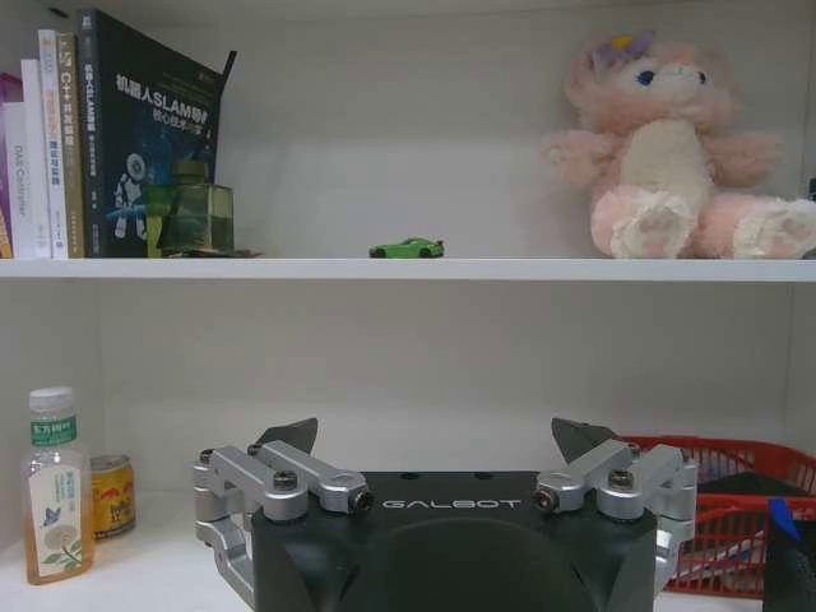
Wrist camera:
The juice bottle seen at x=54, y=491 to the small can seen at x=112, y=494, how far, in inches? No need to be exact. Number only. 4
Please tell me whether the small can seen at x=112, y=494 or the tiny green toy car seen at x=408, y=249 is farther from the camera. small can
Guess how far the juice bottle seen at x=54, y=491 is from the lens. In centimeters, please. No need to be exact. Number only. 53
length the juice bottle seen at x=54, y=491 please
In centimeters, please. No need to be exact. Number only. 21
